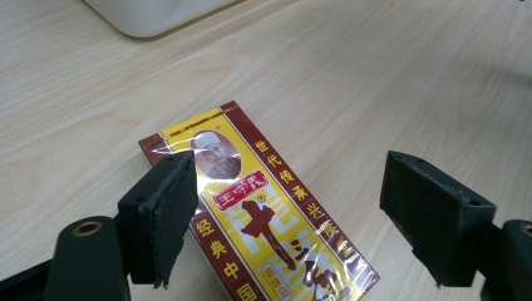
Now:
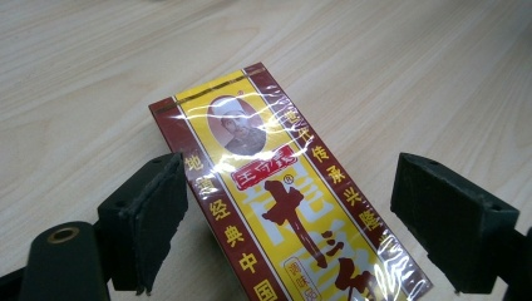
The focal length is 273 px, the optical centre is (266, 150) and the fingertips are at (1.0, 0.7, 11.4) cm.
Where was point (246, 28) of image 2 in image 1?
[219, 68]
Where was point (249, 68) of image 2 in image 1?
[224, 105]
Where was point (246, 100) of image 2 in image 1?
[223, 134]
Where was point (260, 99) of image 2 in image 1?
[234, 132]
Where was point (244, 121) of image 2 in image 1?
[222, 151]
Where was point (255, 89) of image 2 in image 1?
[230, 124]
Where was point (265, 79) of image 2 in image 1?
[238, 115]
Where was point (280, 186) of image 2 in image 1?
[255, 205]
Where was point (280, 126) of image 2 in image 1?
[252, 154]
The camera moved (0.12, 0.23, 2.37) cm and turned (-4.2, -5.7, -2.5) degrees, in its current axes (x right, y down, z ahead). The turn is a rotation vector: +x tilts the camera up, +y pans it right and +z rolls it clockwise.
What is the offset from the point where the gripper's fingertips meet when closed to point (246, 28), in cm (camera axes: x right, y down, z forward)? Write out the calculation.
Same point in image 1: (219, 68)
Lens distortion: small
Corrected for the turn = (219, 68) rotated by (4.2, 5.7, 2.5) degrees = (250, 45)
Disparity in y = 45 - 28 = 17 px
Pixels from centre = 45 - 150 = -105 px
Depth = (focal length * move down - pixels from centre * move ahead) / disparity = (273 * 0.23 - (-105) * 2.37) / 17 = (62.79 - (-248.85)) / 17 = 311.64 / 17 = 18.3 cm
Right of the camera = (x - centre x) * depth / focal length = (246 - 266) * 18.3 / 273 = -1.3 cm
Down from the camera = (y - centre y) * depth / focal length = (28 - 150) * 18.3 / 273 = -8.2 cm
Offset = (right, down, depth) - fingertips = (-1.3, -8.2, 18.3) - (1.0, 0.7, 11.4) = (-2.3, -8.9, 6.9) cm
Would the fingertips close on that exact spot? no
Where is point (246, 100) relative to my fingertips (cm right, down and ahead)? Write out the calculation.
Same point in image 1: (223, 134)
Lens distortion: small, but the point shifts too little to triangulate reliably
Estimated depth ≈ 12.6 cm
Right of the camera = (x - centre x) * depth / focal length = (246 - 266) * 12.6 / 273 = -0.9 cm
Down from the camera = (y - centre y) * depth / focal length = (100 - 150) * 12.6 / 273 = -2.3 cm
Offset = (right, down, depth) - fingertips = (-0.9, -2.3, 12.6) - (1.0, 0.7, 11.4) = (-1.9, -3.0, 1.2) cm
Would the fingertips close on that exact spot? no
